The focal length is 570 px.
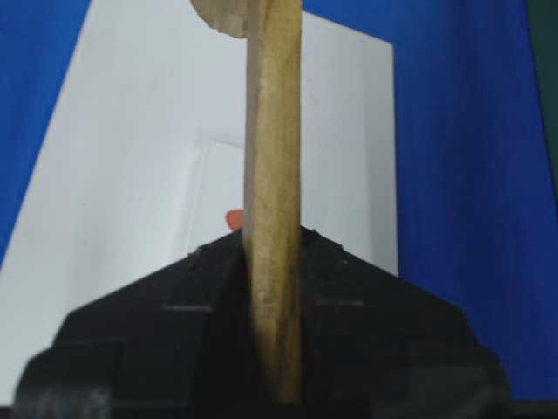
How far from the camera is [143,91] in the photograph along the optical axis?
37.2 centimetres

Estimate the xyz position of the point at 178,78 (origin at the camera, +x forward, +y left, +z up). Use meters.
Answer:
(0.387, 0.066, 0.095)

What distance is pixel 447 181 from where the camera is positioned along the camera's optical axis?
428 millimetres

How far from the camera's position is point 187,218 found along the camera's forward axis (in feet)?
1.09

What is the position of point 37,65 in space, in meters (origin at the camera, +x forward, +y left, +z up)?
(0.354, 0.149, 0.095)

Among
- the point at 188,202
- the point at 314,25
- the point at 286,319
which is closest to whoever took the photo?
the point at 286,319

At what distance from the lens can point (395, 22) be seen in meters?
0.49

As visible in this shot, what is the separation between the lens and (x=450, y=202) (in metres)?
0.42

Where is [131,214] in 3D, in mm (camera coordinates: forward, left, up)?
(331, 84, 2)

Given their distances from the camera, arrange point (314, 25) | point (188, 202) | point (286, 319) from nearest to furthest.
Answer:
point (286, 319) < point (188, 202) < point (314, 25)

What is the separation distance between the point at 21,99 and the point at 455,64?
0.35 meters

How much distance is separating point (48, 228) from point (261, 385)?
22.7 centimetres

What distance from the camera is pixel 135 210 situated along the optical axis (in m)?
0.33

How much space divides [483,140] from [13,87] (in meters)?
0.35

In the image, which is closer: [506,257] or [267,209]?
[267,209]

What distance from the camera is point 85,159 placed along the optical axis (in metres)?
0.34

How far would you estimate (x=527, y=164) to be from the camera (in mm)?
461

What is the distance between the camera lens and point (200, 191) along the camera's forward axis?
336mm

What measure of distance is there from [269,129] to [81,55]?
283mm

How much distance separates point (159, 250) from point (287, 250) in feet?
0.70

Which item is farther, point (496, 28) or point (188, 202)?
point (496, 28)

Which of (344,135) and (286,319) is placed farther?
(344,135)

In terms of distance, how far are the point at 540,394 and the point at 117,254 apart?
28.2 cm
